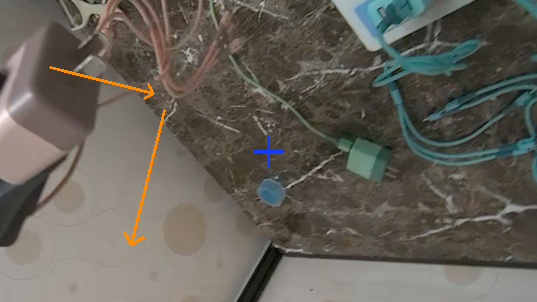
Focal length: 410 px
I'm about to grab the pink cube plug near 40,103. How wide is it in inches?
The real-world width of the pink cube plug near 40,103 is close to 1.3 in.
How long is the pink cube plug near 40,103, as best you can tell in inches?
The estimate for the length of the pink cube plug near 40,103 is 2.2 in.
